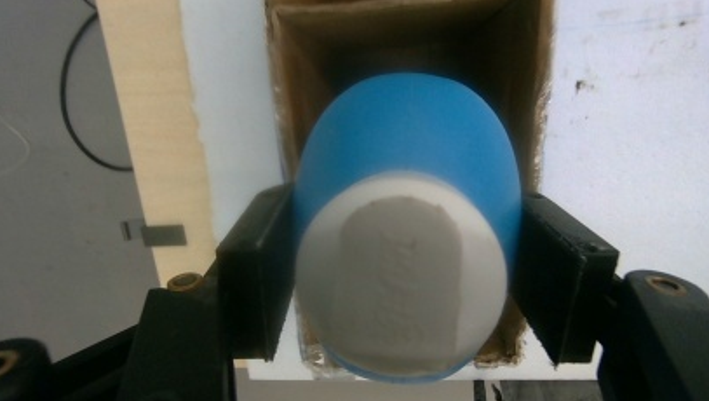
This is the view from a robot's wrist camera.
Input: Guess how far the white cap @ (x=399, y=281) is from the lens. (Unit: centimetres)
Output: Around 6.8 centimetres.
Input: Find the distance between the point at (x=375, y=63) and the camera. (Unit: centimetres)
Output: I'd say 28.5 centimetres.
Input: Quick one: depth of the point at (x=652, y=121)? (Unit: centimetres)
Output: Depth: 27.6 centimetres.
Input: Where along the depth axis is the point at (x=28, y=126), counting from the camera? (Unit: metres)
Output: Depth: 0.998 metres.
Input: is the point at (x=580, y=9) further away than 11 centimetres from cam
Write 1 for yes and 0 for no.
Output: 1
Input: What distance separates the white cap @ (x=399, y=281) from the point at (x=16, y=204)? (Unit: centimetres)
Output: That's roughly 137.4 centimetres.
